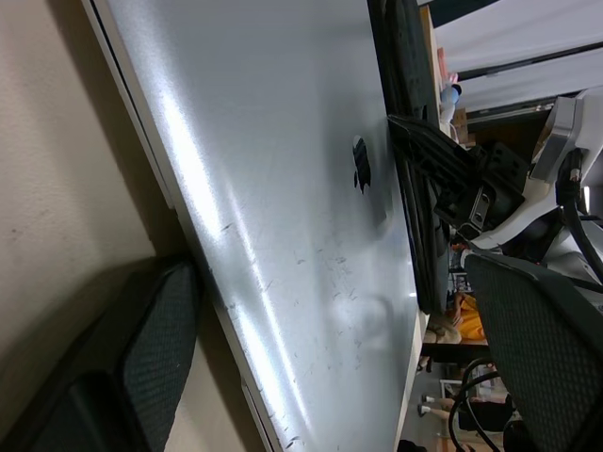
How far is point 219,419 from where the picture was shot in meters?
0.10

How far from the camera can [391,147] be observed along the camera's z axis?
256mm

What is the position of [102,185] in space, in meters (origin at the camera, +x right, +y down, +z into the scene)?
(-0.043, -0.009, 0.080)

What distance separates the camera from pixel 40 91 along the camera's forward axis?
0.07m

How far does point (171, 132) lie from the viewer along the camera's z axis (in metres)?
0.07

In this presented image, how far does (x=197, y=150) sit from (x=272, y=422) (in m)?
0.07

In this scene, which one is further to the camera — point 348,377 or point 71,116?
point 348,377

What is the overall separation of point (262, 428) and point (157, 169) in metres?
0.07

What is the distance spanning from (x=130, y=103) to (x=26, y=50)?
2.0 centimetres

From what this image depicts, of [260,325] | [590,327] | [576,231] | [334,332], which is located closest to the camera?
[590,327]

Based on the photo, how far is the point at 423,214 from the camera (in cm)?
31.9

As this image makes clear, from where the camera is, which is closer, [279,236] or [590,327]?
[590,327]

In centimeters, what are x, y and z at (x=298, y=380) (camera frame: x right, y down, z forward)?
(-0.1, 4.5, 10.6)

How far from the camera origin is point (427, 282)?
1.186 feet

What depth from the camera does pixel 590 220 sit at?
199mm

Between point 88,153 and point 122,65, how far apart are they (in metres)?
0.02

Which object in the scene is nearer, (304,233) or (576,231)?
(304,233)

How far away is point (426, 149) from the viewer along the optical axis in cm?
24.3

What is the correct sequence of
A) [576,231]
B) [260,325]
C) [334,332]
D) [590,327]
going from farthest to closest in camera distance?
[576,231], [334,332], [260,325], [590,327]

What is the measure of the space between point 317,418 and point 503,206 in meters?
0.17

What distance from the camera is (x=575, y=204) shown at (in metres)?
0.18

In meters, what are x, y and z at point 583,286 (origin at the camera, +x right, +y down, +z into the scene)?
(0.173, 0.038, 0.224)

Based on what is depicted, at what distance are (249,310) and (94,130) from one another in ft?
0.17
